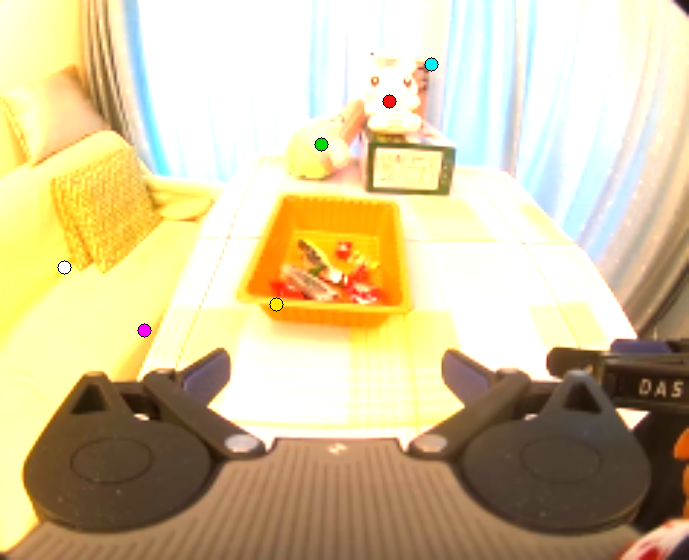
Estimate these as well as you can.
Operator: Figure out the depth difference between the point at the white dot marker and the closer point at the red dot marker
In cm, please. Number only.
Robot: 33.7
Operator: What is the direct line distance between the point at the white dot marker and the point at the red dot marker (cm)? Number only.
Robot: 132.1
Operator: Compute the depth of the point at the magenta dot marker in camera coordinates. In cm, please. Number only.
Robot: 82.6
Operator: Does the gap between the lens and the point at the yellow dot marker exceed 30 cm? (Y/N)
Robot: Y
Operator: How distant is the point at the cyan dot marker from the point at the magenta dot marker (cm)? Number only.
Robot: 113.6
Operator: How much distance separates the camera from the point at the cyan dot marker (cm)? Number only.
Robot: 74.7
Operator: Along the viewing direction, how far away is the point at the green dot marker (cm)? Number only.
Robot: 70.9
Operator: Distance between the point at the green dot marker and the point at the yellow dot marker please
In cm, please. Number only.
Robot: 47.4
